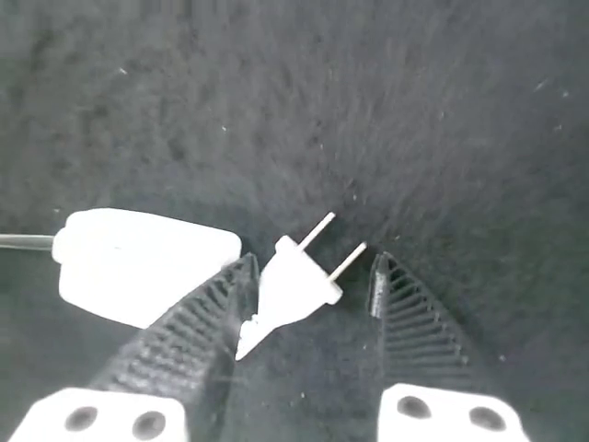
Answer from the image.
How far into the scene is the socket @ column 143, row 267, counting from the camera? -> 12.9 cm
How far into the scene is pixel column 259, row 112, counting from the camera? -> 12.9 cm
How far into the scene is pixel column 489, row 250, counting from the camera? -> 12.0 cm
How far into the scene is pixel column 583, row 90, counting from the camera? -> 11.4 cm
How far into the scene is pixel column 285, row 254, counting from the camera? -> 12.0 cm
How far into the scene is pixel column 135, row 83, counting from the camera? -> 13.5 cm
